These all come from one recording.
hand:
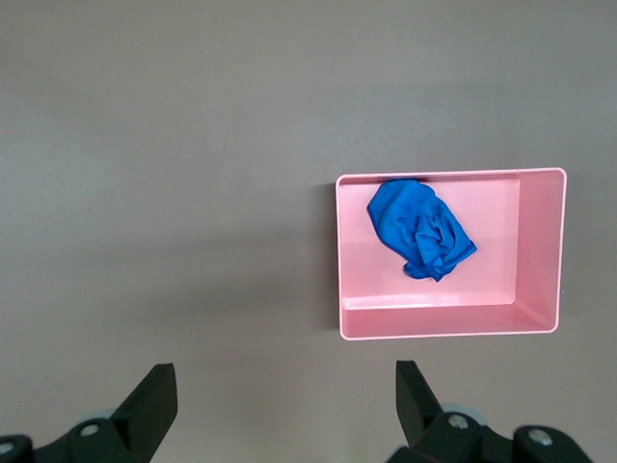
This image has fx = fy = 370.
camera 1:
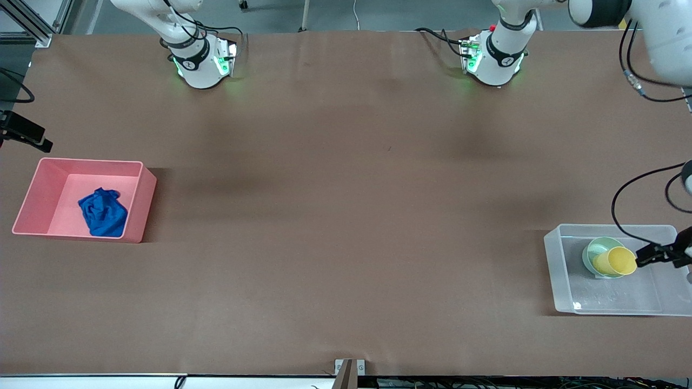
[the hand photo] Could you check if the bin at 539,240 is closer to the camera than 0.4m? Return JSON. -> {"result": false}
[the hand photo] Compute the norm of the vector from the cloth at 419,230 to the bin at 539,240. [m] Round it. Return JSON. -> {"result_m": 0.18}
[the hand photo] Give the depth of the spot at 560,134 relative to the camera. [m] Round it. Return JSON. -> {"result_m": 0.60}
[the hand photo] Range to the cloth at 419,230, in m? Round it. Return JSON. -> {"result_m": 0.58}
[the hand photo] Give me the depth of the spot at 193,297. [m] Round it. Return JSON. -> {"result_m": 0.64}
